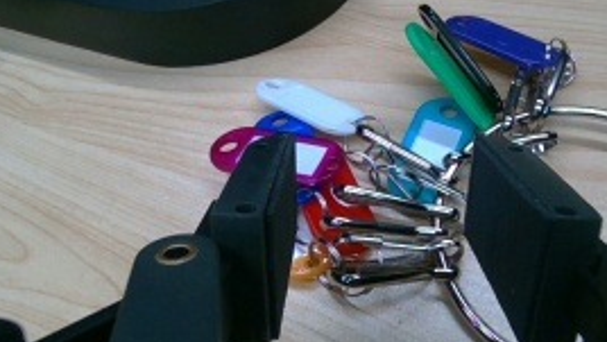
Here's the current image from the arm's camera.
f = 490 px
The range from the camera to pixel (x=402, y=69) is 20cm.
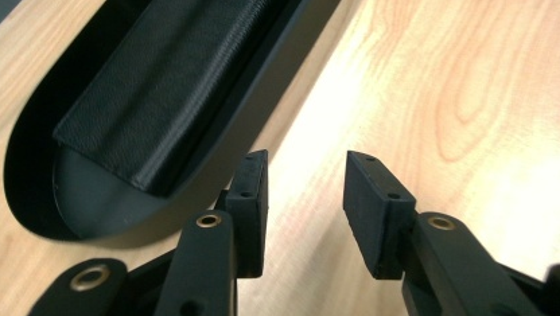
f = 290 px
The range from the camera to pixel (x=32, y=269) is 18cm.
